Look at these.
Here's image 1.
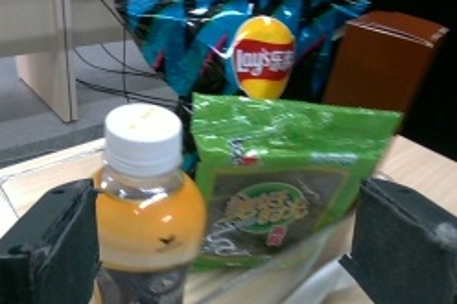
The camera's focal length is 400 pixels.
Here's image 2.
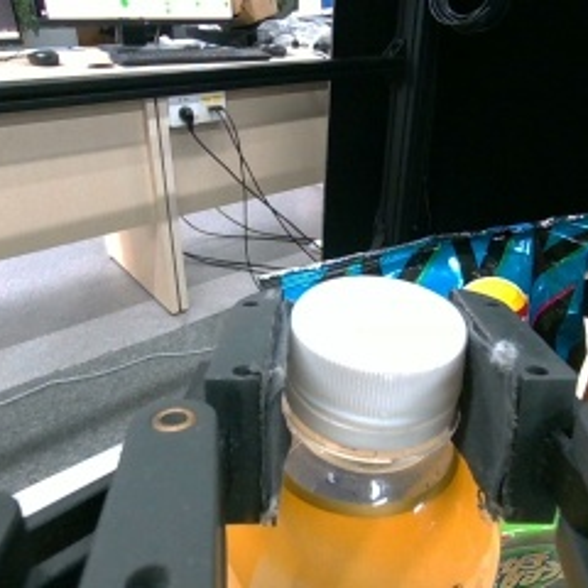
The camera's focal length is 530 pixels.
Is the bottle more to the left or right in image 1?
Left.
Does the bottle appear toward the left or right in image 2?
Right.
